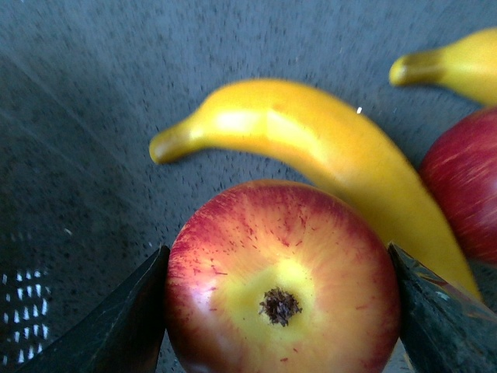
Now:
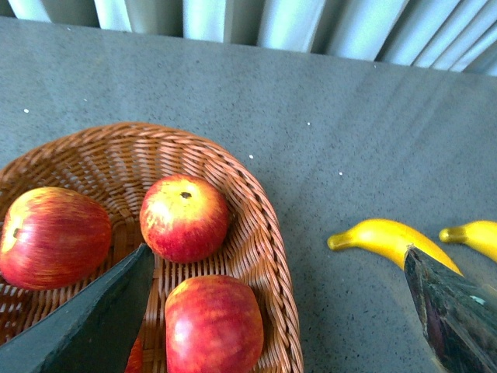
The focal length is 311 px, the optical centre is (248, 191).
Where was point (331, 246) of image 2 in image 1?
[160, 157]
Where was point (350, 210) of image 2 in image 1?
[213, 78]
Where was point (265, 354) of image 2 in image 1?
out of view
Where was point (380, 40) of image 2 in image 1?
out of view
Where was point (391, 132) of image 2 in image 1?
out of view
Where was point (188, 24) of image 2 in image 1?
out of view
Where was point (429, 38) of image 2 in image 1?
out of view
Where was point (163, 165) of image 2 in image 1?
out of view
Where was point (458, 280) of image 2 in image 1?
on the gripper
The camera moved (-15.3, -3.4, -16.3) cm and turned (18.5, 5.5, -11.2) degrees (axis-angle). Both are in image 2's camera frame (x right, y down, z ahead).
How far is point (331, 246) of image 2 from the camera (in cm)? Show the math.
Match in image 1: (160, 157)
Lens distortion: small
Without the rotation = (160, 157) rotated by (-18.5, -5.5, 11.2) degrees = (124, 238)
Disparity in x = 124 - 331 = -207 px
Pixels from centre = 124 - 248 = -124 px
Depth = (focal length × move right - pixels from centre × move ahead) / disparity = (311 × (-15.3) - (-124) × (-16.3)) / (-207) = (-4758.3 - 2021.2) / (-207) = -6779.5 / (-207) = 32.8 cm
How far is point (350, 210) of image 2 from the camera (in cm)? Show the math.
Match in image 1: (213, 78)
Lens distortion: small
Without the rotation = (213, 78) rotated by (-18.5, -5.5, 11.2) degrees = (198, 175)
Disparity in x = 198 - 350 = -152 px
Pixels from centre = 198 - 248 = -50 px
Depth = (focal length × move right - pixels from centre × move ahead) / disparity = (311 × (-15.3) - (-50) × (-16.3)) / (-152) = (-4758.3 - 815) / (-152) = -5573.3 / (-152) = 36.7 cm
